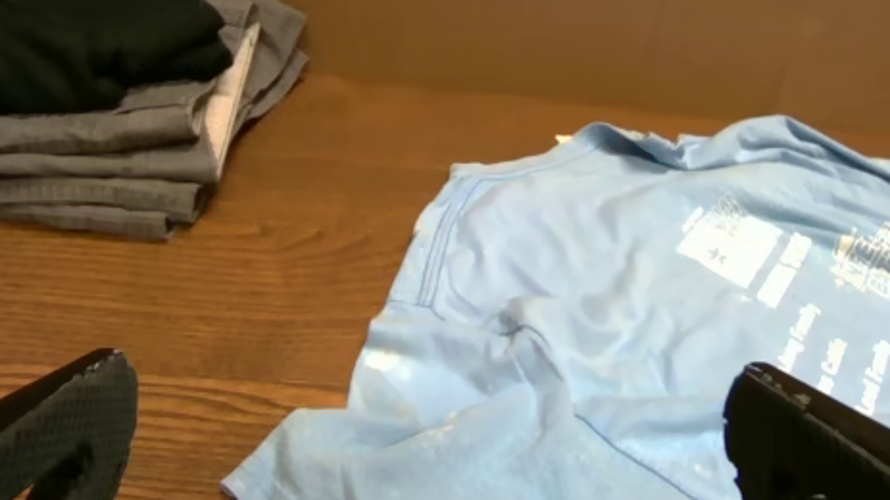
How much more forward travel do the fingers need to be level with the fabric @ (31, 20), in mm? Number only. 314
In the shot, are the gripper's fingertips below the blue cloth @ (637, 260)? yes
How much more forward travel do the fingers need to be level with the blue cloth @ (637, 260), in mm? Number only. 270
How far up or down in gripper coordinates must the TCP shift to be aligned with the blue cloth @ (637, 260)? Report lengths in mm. 164 down
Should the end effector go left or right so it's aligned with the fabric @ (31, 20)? left
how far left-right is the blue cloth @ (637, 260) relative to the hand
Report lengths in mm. 132 right
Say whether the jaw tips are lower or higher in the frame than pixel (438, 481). higher
